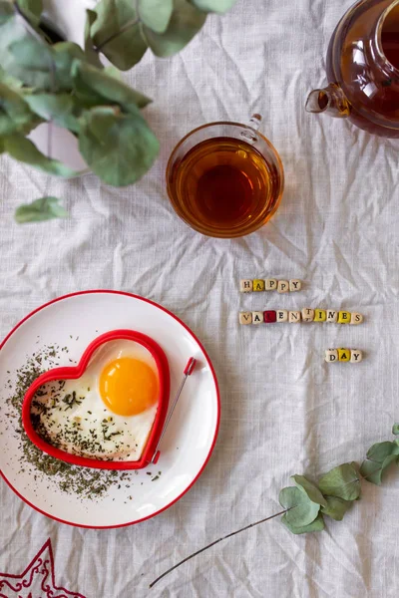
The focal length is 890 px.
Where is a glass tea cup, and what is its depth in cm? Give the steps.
Pixel: (225, 178)
Opposite edges: (193, 227), (260, 117)
Apparent span = sqrt((260 - 193)^2 + (227 - 117)^2) = 129 px
Actual span: about 10.3 cm
Depth = focal length * actual span / apparent span = 890 * 10.3 / 129 = 71.1 cm
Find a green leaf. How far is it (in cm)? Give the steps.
Pixel: (117, 145)
Opposite edges: (83, 115), (146, 171)
Apparent span = sqrt((146 - 83)^2 + (171 - 115)^2) = 84 px
Actual span: about 5.0 cm
Depth = focal length * actual span / apparent span = 890 * 5.0 / 84 = 53.0 cm
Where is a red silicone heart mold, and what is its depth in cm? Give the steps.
Pixel: (77, 375)
Opposite edges: (36, 446), (167, 361)
Apparent span = sqrt((167 - 36)^2 + (446 - 361)^2) = 156 px
Actual span: about 12.3 cm
Depth = focal length * actual span / apparent span = 890 * 12.3 / 156 = 70.2 cm
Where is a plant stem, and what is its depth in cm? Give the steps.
Pixel: (214, 543)
Opposite edges: (150, 584), (287, 508)
Apparent span = sqrt((287 - 150)^2 + (584 - 508)^2) = 157 px
Actual span: about 12.8 cm
Depth = focal length * actual span / apparent span = 890 * 12.8 / 157 = 72.6 cm
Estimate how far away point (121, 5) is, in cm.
55.3
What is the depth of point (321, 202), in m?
0.722
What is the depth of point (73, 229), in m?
0.722
